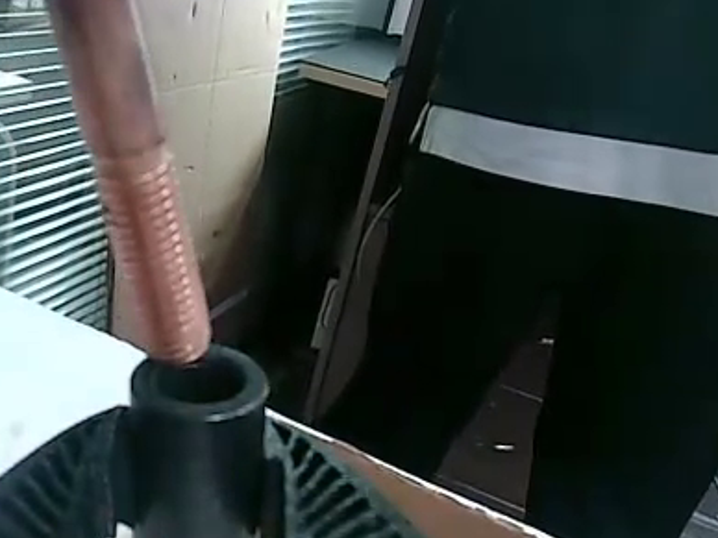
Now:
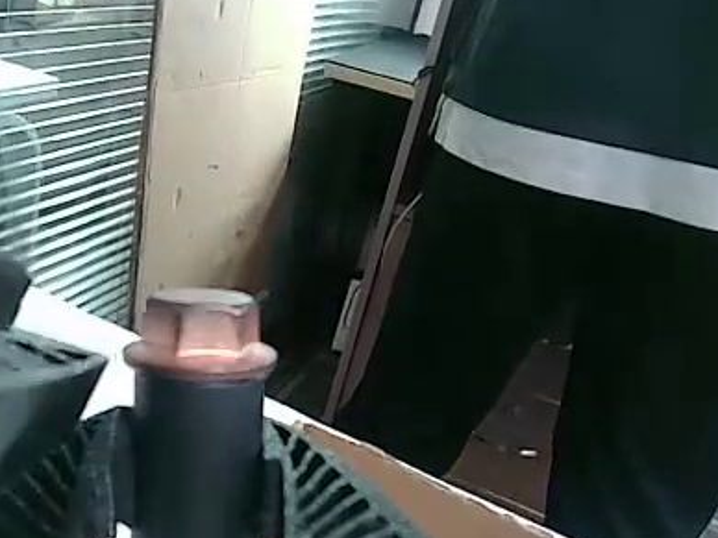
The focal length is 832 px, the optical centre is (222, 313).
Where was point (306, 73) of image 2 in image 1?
[280, 73]
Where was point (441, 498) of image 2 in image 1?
[416, 494]
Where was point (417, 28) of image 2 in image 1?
[390, 28]
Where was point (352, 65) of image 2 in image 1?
[326, 65]
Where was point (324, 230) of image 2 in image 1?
[301, 229]
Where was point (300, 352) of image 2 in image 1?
[277, 349]
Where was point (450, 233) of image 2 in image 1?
[424, 232]
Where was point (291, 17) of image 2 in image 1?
[264, 18]
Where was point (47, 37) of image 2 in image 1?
[19, 40]
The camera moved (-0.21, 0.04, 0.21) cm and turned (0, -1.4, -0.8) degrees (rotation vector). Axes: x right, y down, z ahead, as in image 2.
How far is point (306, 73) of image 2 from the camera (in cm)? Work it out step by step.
Match in image 1: (280, 73)
Lens distortion: small
Corrected for the turn = (280, 73) rotated by (0, 1.4, 0.8) degrees = (304, 73)
Parallax in x = 304 - 306 = -2 px, too small to triangulate
Estimated depth ≈ 141.3 cm
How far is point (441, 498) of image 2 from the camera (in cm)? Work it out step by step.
Match in image 1: (416, 494)
Lens distortion: small
Corrected for the turn = (416, 494) rotated by (0, 1.4, 0.8) degrees = (435, 498)
Parallax in x = 435 - 441 = -6 px, too small to triangulate
Estimated depth ≈ 38.3 cm
